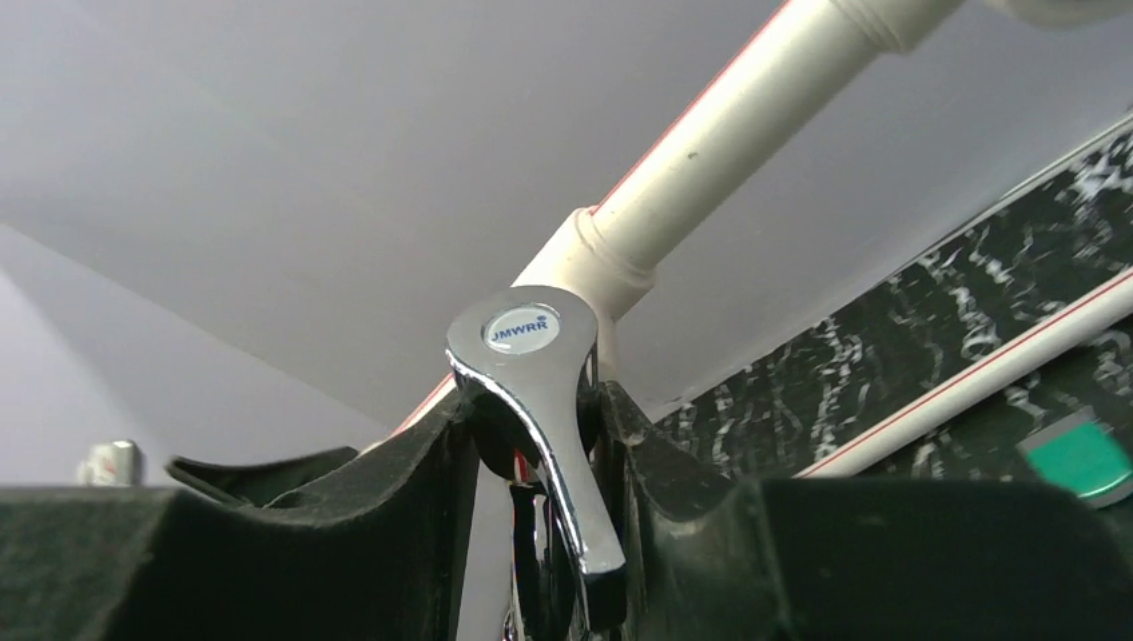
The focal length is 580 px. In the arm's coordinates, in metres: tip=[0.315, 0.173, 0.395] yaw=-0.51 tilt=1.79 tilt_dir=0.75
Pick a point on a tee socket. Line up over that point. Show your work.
Tee socket: at (591, 263)
Going straight down, the gripper lands at: (537, 394)
Gap right in the image ≈ 0.029 m
Gap up in the image ≈ 0.029 m
Image right, in the arm's axes = (cos(yaw), sin(yaw)) = (cos(-0.51), sin(-0.51)) = (0.873, -0.488)
Image up, in the arm's axes = (-sin(yaw), cos(yaw)) = (0.488, 0.873)
Move = gap right × image right + gap up × image up = 0.029 × (0.873, -0.488) + 0.029 × (0.488, 0.873) = (0.039, 0.011) m
Goal = tip + move = (0.315, 0.173) + (0.039, 0.011) = (0.354, 0.184) m
Length of the move = √(0.039² + 0.011²) = 0.041 m
Lined up before the move (within 0.02 m)? 0.041 ≥ 0.02, so no
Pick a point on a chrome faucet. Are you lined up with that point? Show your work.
Chrome faucet: at (525, 350)
Going straight down, the gripper lands at: (537, 394)
Gap right in the image ≈ 0.012 m (as if seen from straight overhead; perspective puts the point's pixel left of the landing spot)
Gap up in the image ≈ -0.005 m (as if seen from straight overhead; perspective puts the point's pixel above the landing spot)
Image right, in the arm's axes = (cos(yaw), sin(yaw)) = (cos(-0.51), sin(-0.51)) = (0.873, -0.488)
Image up, in the arm's axes = (-sin(yaw), cos(yaw)) = (0.488, 0.873)
Move = gap right × image right + gap up × image up = 0.012 × (0.873, -0.488) + (-0.005) × (0.488, 0.873) = (0.008, -0.010) m
Goal = tip + move = (0.315, 0.173) + (0.008, -0.010) = (0.323, 0.163) m
Length of the move = √(0.008² + (-0.010)²) = 0.013 m
Lined up (within 0.02 m)? 0.013 < 0.02, so yes
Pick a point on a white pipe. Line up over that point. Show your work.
White pipe: at (748, 120)
Going straight down, the gripper lands at: (537, 394)
Gap right in the image ≈ 0.082 m
Gap up in the image ≈ 0.023 m
Image right, in the arm's axes = (cos(yaw), sin(yaw)) = (cos(-0.51), sin(-0.51)) = (0.873, -0.488)
Image up, in the arm's axes = (-sin(yaw), cos(yaw)) = (0.488, 0.873)
Move = gap right × image right + gap up × image up = 0.082 × (0.873, -0.488) + 0.023 × (0.488, 0.873) = (0.083, -0.020) m
Goal = tip + move = (0.315, 0.173) + (0.083, -0.020) = (0.398, 0.153) m
Length of the move = √(0.083² + (-0.020)²) = 0.085 m
Lined up before the move (within 0.02 m)? 0.085 ≥ 0.02, so no
